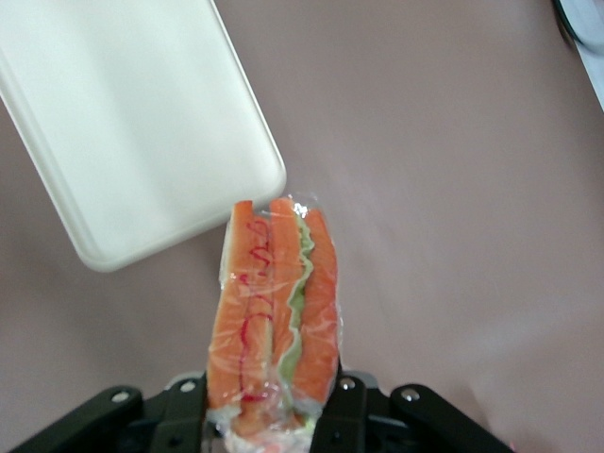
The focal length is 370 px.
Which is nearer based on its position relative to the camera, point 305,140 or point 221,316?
point 221,316

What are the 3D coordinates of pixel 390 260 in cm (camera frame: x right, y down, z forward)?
(10.3, 4.1, 44.5)

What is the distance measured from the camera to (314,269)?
14.9 centimetres

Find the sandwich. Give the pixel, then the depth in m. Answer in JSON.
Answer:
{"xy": [276, 311], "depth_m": 0.135}

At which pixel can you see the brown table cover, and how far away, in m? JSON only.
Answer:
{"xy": [453, 189], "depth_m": 0.438}

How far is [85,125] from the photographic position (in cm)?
42.7

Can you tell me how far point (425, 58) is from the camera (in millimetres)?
424

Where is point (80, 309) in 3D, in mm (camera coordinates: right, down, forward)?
(-281, 102, 449)

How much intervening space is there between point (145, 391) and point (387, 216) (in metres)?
0.374

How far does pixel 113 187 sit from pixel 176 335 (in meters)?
0.196

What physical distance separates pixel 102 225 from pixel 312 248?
1.242 ft

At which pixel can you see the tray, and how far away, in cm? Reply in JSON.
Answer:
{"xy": [142, 123], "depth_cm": 42.7}

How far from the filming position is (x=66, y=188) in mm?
434

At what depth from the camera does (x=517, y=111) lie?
0.429 m

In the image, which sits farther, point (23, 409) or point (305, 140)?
point (23, 409)

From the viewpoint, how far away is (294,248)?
15.3 centimetres

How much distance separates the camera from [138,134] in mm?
428

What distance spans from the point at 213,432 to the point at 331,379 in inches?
1.56

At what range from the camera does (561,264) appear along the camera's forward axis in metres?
0.446

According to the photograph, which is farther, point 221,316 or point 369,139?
point 369,139
